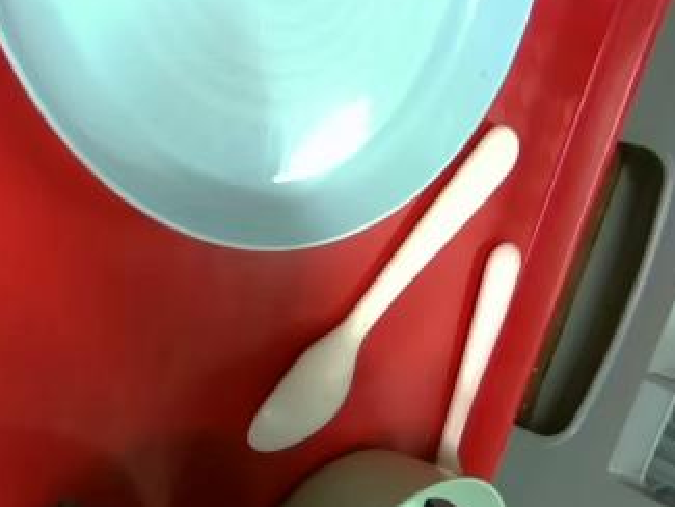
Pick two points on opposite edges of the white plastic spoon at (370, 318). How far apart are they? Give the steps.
Real size: about 15.5 cm
Endpoints: (265, 450), (516, 137)
Apparent size = sqrt((516 - 265)^2 + (450 - 137)^2) = 401 px
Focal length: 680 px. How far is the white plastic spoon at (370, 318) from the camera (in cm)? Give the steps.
Distance = focal length * real size / apparent size = 680 * 15.5 / 401 = 26.3 cm
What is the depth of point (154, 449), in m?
0.224
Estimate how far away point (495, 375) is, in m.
0.318
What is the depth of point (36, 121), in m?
0.171
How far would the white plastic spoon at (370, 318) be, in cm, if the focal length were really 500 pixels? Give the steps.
Distance = focal length * real size / apparent size = 500 * 15.5 / 401 = 19.3 cm
